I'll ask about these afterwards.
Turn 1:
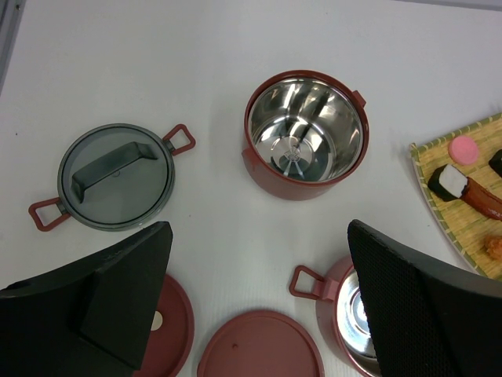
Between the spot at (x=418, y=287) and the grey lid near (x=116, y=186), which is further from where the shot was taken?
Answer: the grey lid near (x=116, y=186)
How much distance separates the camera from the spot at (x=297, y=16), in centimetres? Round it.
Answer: 51 cm
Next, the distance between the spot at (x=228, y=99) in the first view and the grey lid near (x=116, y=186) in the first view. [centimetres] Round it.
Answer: 20 cm
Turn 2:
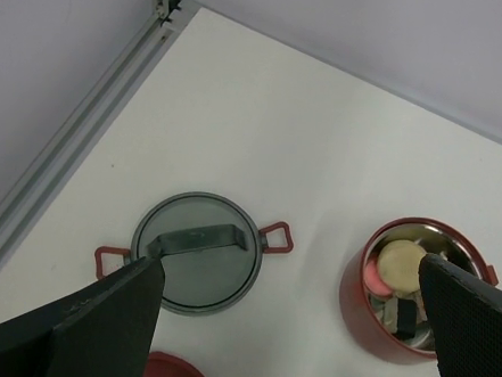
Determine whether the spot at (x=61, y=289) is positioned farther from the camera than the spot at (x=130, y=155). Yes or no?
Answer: no
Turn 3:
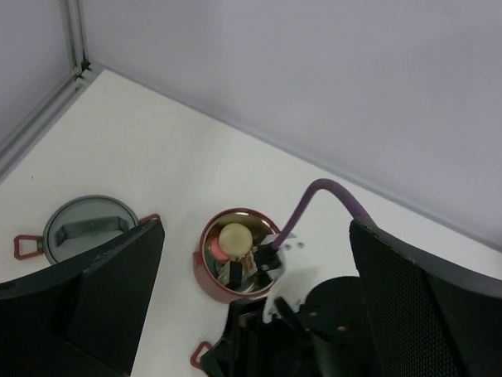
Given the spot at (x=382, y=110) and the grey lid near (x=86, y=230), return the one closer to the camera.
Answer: the grey lid near (x=86, y=230)
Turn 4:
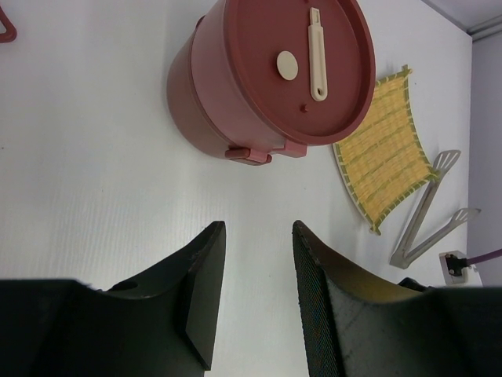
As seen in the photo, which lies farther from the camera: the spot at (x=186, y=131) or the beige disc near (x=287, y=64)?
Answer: the spot at (x=186, y=131)
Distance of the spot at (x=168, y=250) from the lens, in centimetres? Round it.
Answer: 34 cm
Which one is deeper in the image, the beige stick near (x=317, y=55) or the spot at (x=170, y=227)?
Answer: the spot at (x=170, y=227)
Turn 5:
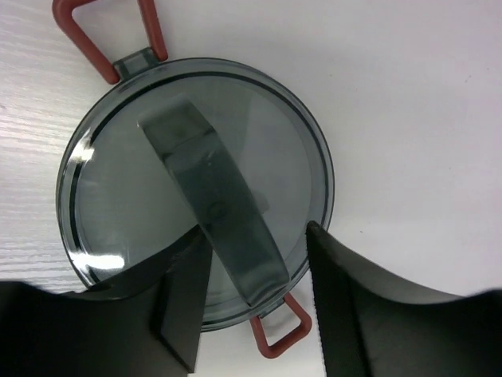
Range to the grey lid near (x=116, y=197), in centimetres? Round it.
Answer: 14 cm
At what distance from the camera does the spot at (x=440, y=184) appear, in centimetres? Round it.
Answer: 23 cm
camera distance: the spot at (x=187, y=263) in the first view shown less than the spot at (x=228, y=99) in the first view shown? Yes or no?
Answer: yes
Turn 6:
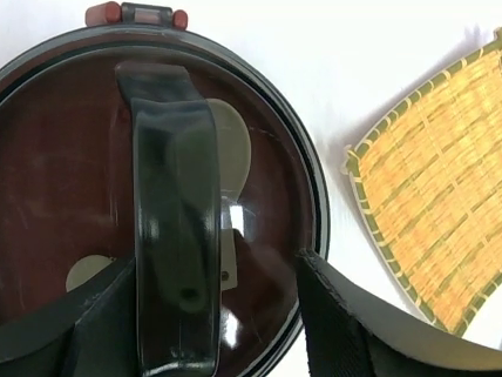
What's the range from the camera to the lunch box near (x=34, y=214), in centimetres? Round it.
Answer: 15 cm
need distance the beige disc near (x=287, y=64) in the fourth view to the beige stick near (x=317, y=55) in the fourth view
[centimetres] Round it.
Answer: 3 cm
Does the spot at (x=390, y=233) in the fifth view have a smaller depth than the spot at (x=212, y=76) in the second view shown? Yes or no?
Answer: yes
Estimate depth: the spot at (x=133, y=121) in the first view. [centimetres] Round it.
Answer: 43 cm
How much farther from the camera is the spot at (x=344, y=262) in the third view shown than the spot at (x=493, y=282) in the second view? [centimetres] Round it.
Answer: 23 cm
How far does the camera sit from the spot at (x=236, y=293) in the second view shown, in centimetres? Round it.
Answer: 48 cm
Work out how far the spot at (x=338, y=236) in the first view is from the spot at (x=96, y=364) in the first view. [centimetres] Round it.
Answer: 36 cm
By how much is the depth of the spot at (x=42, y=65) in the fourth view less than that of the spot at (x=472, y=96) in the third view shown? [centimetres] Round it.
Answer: 26 cm
